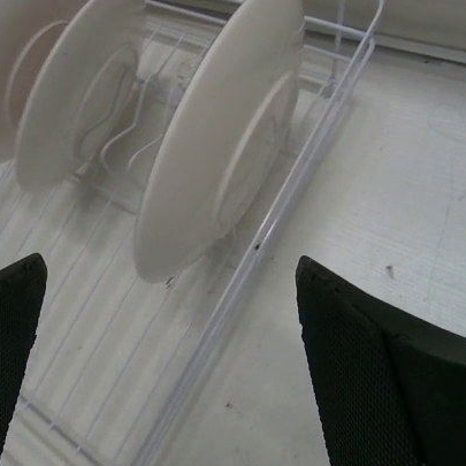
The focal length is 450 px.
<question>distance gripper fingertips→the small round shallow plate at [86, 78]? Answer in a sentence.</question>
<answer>Measured from the fingertips, the small round shallow plate at [86, 78] is 0.200 m away.</answer>
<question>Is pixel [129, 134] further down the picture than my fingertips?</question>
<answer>No.</answer>
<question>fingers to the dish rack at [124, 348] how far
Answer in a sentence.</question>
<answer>The straight-line distance between the gripper tips and the dish rack at [124, 348] is 0.255 m.</answer>
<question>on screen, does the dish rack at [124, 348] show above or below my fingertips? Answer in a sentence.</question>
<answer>In the shot, the dish rack at [124, 348] is below the fingertips.</answer>
